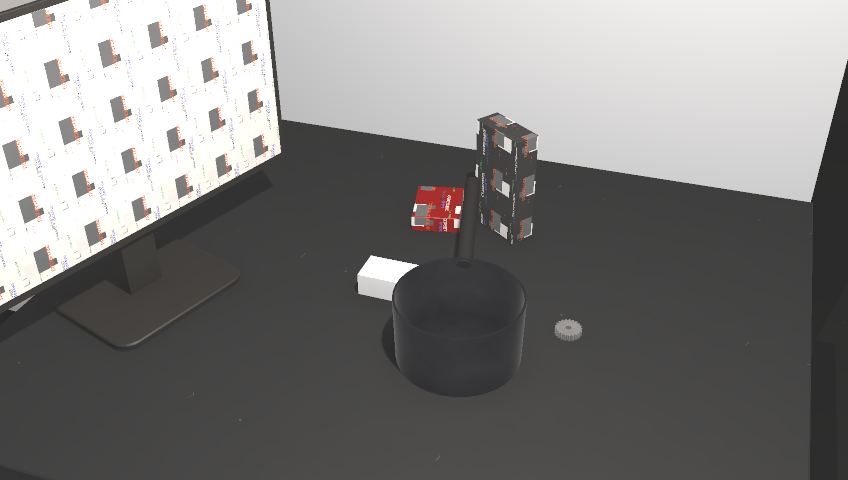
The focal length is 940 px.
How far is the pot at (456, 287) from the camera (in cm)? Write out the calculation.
Actual size ~ 16.5 cm
Edge pixels: (395, 287), (523, 287)
Apparent size = 523 - 395 = 128 px
Distance = focal length * actual size / apparent size = 940 * 16.5 / 128 = 121.2 cm
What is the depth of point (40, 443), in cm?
111.3
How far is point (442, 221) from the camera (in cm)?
147.2
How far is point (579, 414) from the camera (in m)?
1.146
